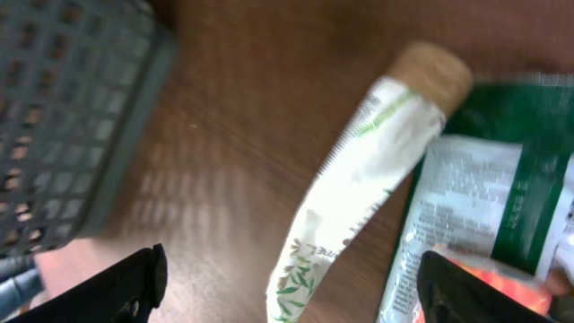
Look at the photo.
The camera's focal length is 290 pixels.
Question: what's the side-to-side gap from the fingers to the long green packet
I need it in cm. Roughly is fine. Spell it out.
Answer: right: twelve centimetres

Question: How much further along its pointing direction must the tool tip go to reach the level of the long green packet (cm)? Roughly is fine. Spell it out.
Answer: seven centimetres

